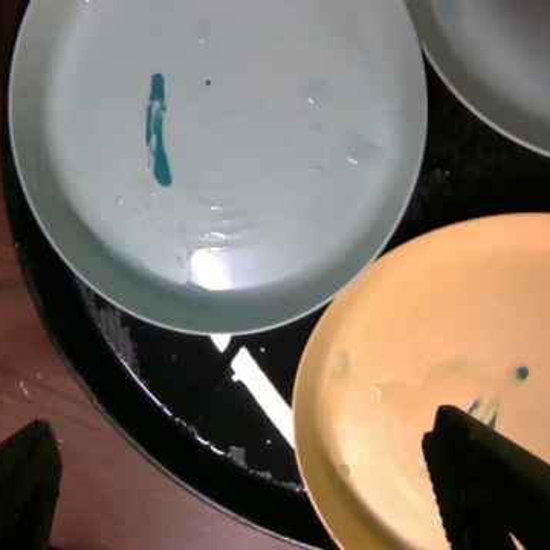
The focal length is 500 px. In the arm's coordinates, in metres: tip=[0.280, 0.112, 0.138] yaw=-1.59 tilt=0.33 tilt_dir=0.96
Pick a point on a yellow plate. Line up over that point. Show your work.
Yellow plate: at (535, 320)
Spot straight below the gripper: (316, 281)
Gap right in the picture ≈ 0.091 m
Gap up in the picture ≈ -0.011 m
Picture right, in the arm's axes = (cos(yaw), sin(yaw)) = (cos(-1.59), sin(-1.59)) = (-0.019, -1.000)
Picture up, in the arm's axes = (-sin(yaw), cos(yaw)) = (1.000, -0.019)
Move = gap right × picture right + gap up × picture up = 0.091 × (-0.019, -1.000) + (-0.011) × (1.000, -0.019) = (-0.013, -0.091) m
Goal = tip + move = (0.280, 0.112) + (-0.013, -0.091) = (0.267, 0.021) m
Distance to move = √((-0.013)² + (-0.091)²) = 0.092 m
Lined up before moving (within 0.02 m)? 0.092 ≥ 0.02, so no
